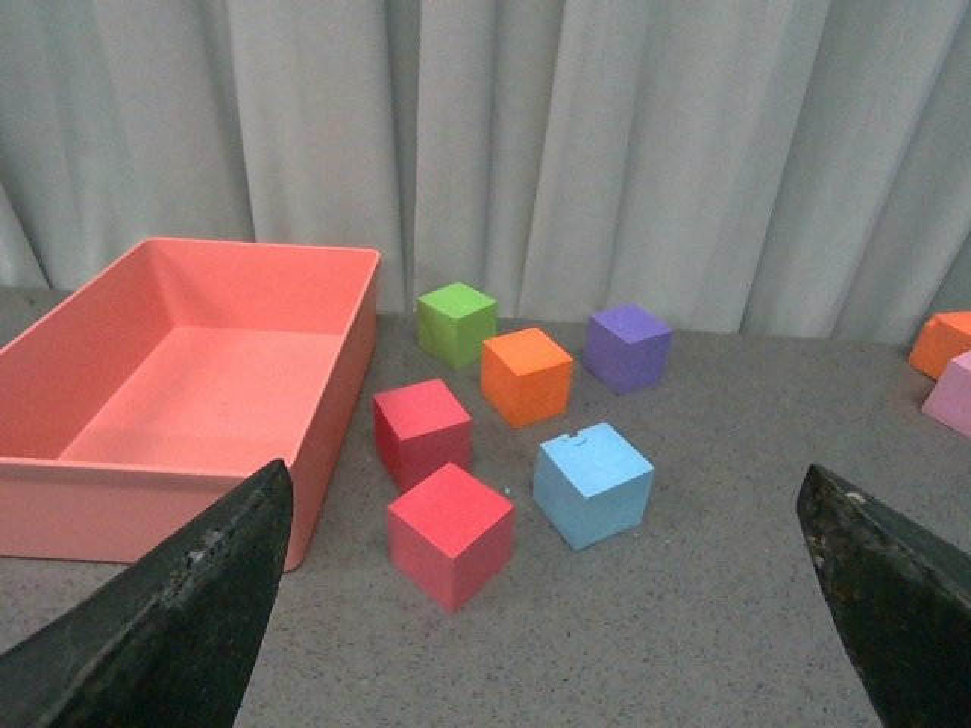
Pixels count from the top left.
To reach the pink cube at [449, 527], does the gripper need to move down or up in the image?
Down.
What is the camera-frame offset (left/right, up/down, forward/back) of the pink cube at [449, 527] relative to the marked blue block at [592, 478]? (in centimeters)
9.6 cm to the left, 2.3 cm down, 4.3 cm back.
